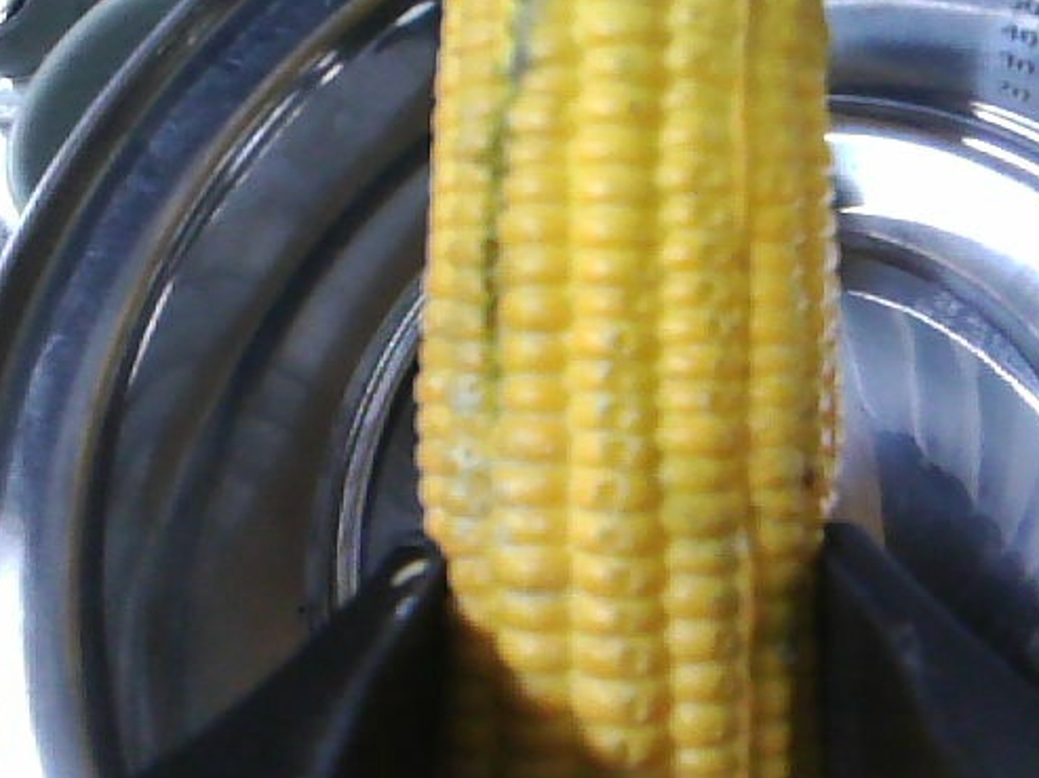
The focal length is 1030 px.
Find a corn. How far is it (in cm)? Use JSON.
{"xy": [629, 380], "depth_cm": 8.8}
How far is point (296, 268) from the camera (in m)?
0.20
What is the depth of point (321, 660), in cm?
8.8
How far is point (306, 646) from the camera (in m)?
0.09
